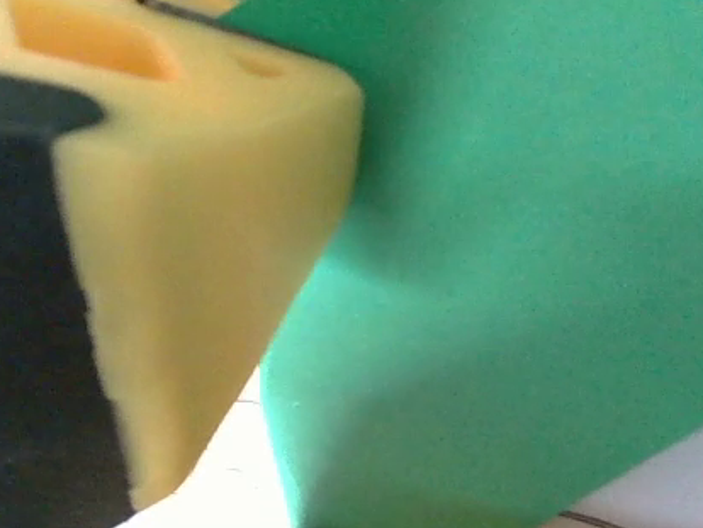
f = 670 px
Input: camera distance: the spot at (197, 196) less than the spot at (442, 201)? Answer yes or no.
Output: Yes.
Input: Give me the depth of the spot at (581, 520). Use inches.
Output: 2.5
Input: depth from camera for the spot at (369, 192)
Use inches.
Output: 2.7
